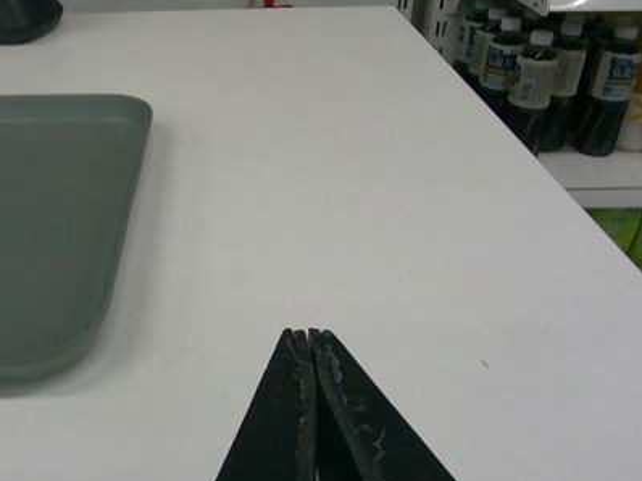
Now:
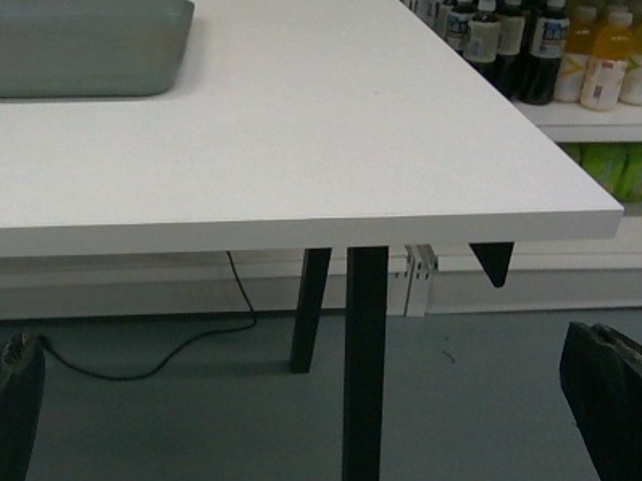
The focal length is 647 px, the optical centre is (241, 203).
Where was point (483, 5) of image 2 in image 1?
[537, 38]
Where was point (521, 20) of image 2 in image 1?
[582, 54]
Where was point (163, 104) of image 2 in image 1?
[71, 402]
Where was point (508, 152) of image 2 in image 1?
out of view
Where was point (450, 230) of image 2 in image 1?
out of view
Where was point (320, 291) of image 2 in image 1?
hidden
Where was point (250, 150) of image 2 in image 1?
out of view
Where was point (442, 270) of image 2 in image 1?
hidden
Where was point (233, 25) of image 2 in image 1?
[215, 138]
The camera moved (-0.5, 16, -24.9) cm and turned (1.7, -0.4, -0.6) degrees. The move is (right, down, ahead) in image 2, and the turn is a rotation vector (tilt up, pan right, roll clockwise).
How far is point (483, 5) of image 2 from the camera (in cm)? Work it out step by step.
Match in image 1: (537, 38)
Lens distortion: small
Corrected for the turn = (537, 38) rotated by (-1.7, 0.4, 0.6) degrees = (542, 61)
Disparity in x = 542 − 483 = 59 px
Pixels from centre = 542 − 241 = 301 px
Depth = (focal length × move right − pixels from centre × move ahead) / disparity = (647 × (-0.5) − 301 × (-24.9)) / 59 = (-323.5 − (-7494.9)) / 59 = 7171.4 / 59 = 121.5 cm
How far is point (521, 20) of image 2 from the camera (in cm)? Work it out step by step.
Match in image 1: (582, 54)
Lens distortion: small
Corrected for the turn = (582, 54) rotated by (-1.7, 0.4, 0.6) degrees = (587, 77)
Disparity in x = 587 − 521 = 66 px
Pixels from centre = 587 − 241 = 346 px
Depth = (focal length × move right − pixels from centre × move ahead) / disparity = (647 × (-0.5) − 346 × (-24.9)) / 66 = (-323.5 − (-8615.4)) / 66 = 8291.9 / 66 = 125.6 cm
